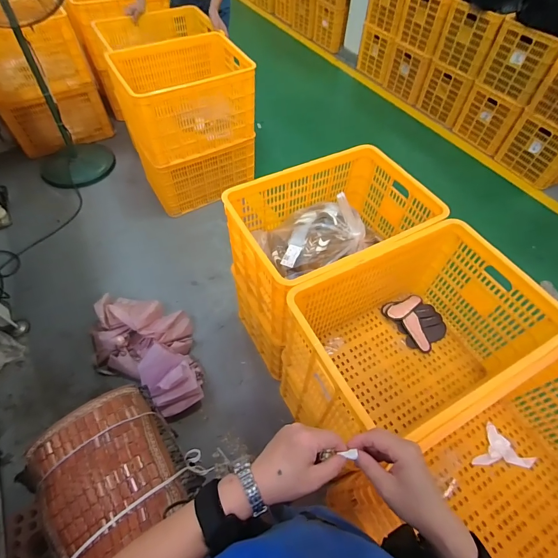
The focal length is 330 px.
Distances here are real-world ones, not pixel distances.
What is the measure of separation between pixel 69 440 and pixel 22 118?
7.404 feet

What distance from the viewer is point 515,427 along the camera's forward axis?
1016 millimetres

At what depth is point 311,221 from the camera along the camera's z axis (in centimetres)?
118.4

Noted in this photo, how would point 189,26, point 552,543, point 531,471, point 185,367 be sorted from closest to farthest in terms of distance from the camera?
point 552,543
point 531,471
point 185,367
point 189,26

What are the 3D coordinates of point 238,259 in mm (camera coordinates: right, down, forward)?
(-146, -70, 1169)

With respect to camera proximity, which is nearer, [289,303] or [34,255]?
[289,303]

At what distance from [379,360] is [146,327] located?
958 millimetres

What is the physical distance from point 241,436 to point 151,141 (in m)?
1.401

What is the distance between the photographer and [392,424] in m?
0.993

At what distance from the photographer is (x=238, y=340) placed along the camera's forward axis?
1.559 m

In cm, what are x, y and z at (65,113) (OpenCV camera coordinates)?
(-139.0, -107.7, 212.9)

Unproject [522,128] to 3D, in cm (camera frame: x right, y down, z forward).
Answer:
(165.1, -102.0, 222.7)

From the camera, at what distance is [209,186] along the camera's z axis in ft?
6.380

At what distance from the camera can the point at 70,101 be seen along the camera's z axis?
6.996ft

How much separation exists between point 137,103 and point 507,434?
6.060ft

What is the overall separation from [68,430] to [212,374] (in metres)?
0.757

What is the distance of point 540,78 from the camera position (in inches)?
79.84

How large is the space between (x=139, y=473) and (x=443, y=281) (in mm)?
1040

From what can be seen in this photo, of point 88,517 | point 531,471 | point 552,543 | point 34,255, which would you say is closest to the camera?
point 88,517

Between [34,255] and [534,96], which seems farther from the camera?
[534,96]

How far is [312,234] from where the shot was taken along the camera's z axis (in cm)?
111.9

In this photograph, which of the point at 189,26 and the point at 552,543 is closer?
the point at 552,543

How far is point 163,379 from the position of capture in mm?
1310
